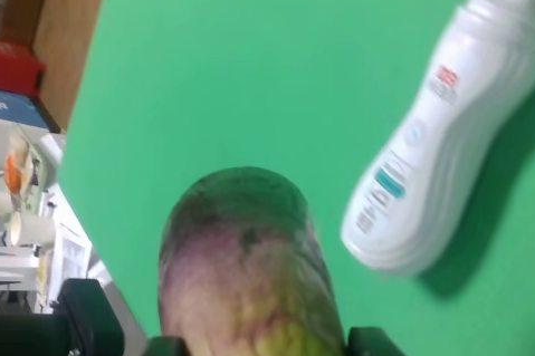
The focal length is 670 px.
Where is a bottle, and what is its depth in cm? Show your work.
Pixel: (489, 59)
Edges: (424, 81), (502, 124)
Size in the image = √((502 - 424)² + (124 - 81)²) = 89 px
Physical size ≈ 3.5 cm
Distance = focal length × physical size / size in the image = 670 × 3.5 / 89 = 26.3 cm
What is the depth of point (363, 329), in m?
0.113
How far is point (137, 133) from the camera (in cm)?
58.0
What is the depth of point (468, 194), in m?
0.279
